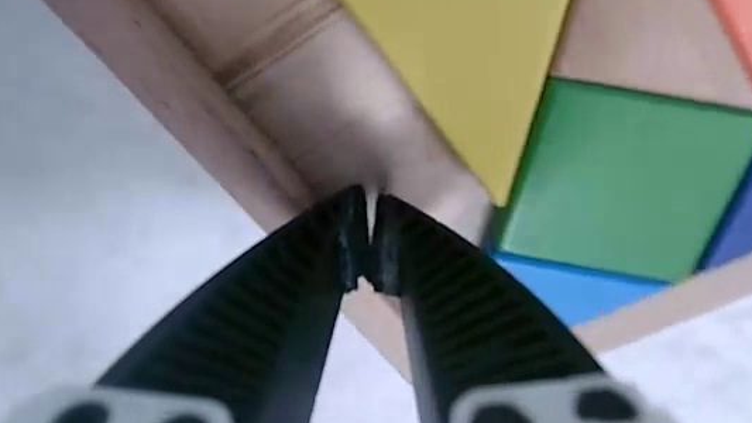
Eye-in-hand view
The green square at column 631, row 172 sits 14.5 centimetres from the camera.
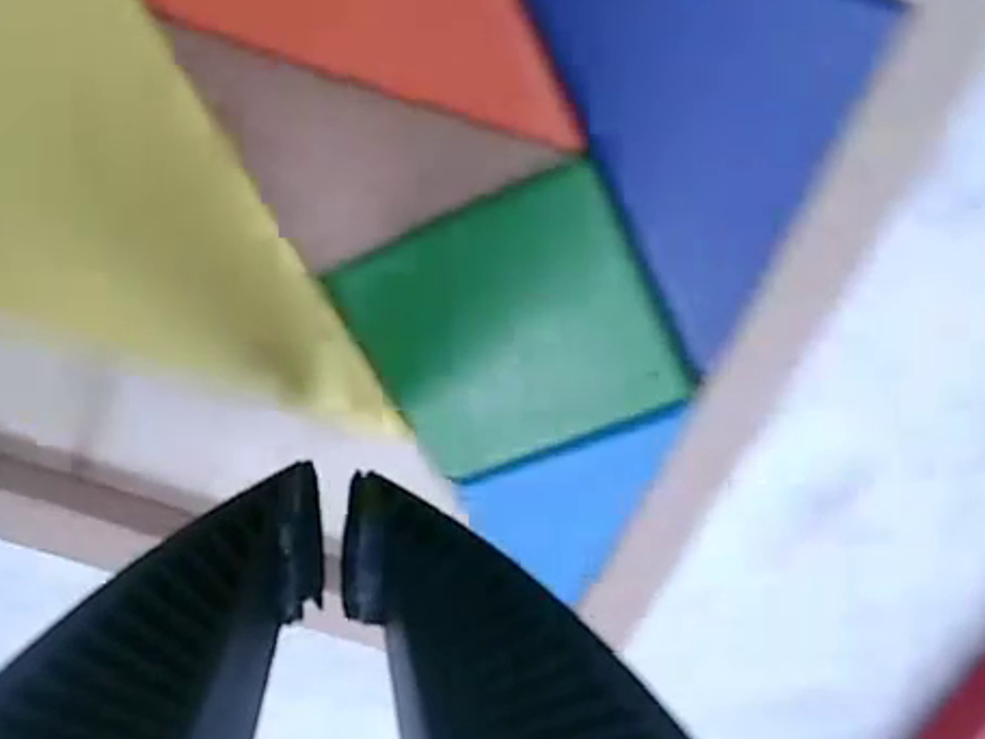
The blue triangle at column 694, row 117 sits 11.9 centimetres from the camera.
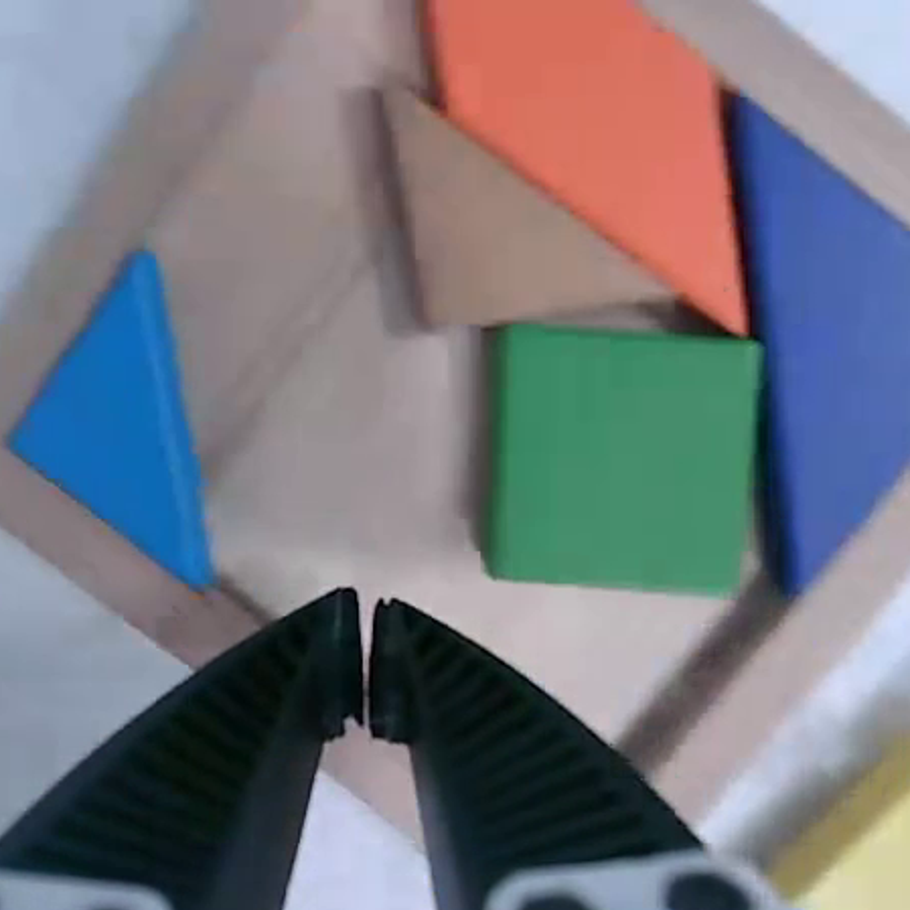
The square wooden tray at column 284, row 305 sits 13.2 centimetres from the camera.
